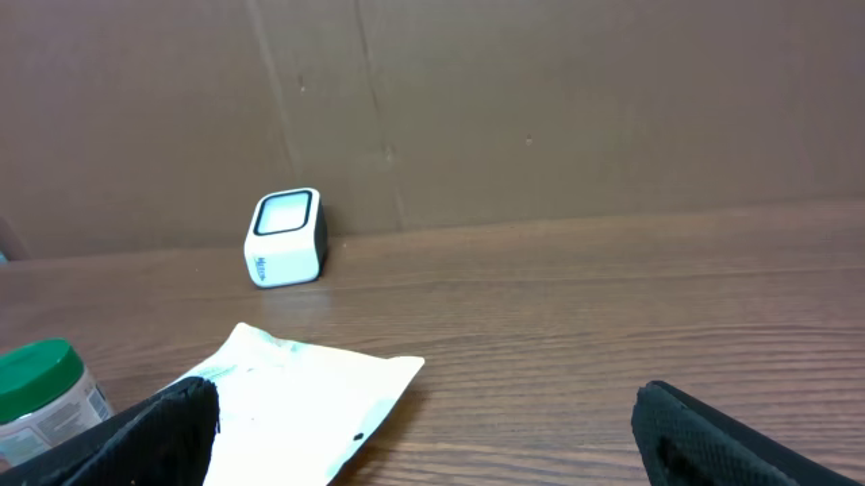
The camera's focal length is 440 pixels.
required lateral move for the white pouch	Left.
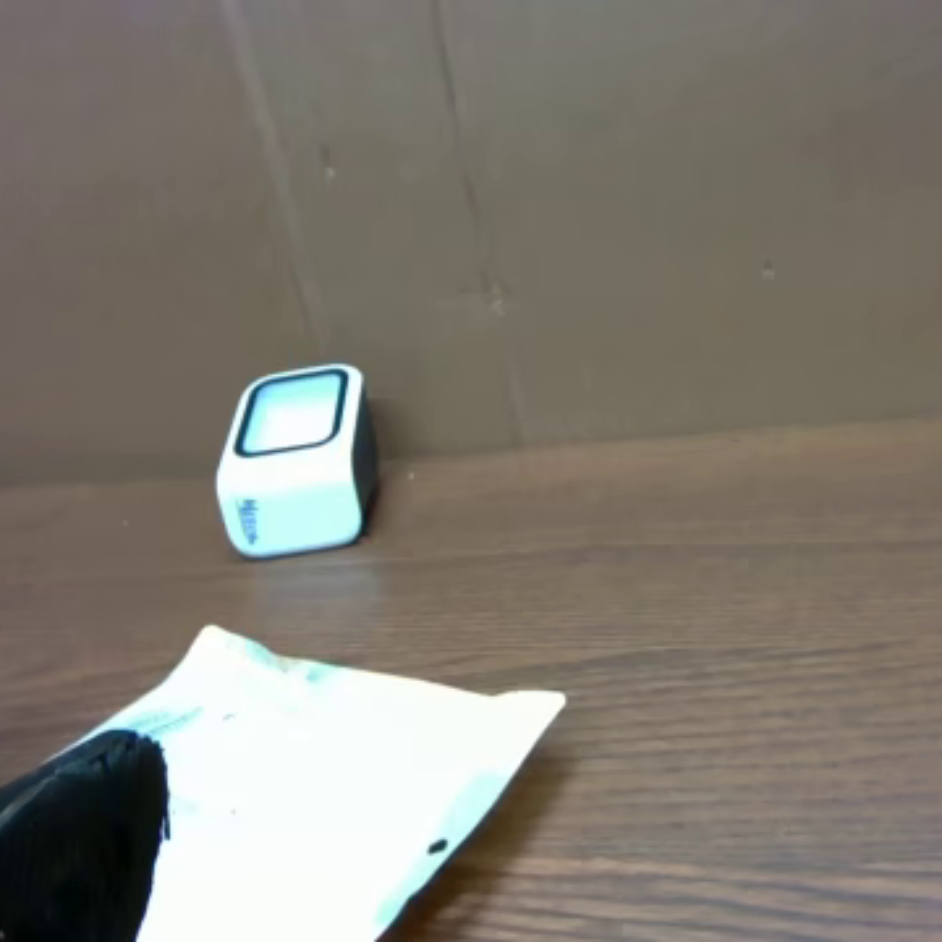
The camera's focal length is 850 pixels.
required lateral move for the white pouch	Left.
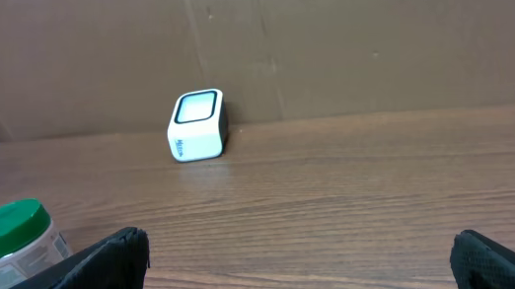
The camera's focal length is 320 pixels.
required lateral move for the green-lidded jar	Left.
